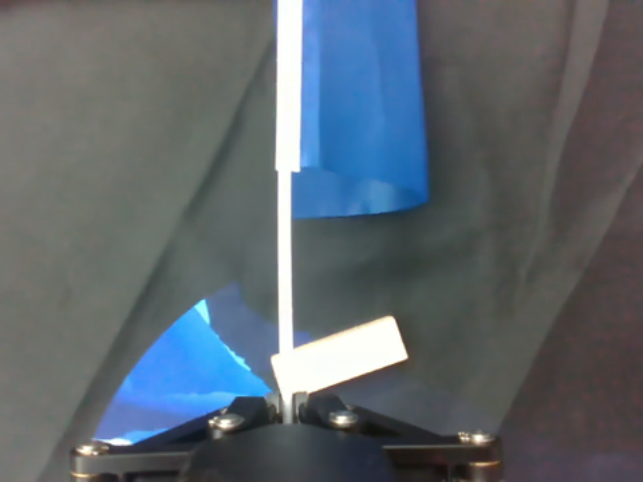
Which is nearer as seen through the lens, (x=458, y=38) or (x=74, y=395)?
(x=74, y=395)

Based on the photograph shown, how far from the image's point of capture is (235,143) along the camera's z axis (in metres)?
0.36

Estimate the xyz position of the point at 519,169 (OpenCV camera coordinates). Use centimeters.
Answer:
(11.8, -4.3, 36.7)

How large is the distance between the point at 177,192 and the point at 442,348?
18.1cm

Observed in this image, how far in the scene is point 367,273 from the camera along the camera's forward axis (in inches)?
14.13

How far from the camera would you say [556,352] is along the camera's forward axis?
0.36 meters

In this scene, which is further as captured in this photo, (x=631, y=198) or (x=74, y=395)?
(x=631, y=198)

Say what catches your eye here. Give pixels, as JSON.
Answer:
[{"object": "stick", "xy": [283, 229]}, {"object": "blue cloth", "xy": [354, 114]}]

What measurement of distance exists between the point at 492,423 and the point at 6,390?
282mm

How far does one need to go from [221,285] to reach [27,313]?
113 mm

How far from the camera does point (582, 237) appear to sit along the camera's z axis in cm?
36.7

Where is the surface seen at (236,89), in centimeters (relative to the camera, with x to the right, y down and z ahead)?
(-5.1, -9.0, 35.8)

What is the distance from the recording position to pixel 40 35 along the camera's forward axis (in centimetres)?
35.1

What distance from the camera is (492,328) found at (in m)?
0.36

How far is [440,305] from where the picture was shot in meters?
0.36

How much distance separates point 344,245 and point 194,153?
104mm

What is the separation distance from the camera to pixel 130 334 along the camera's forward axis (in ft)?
1.14
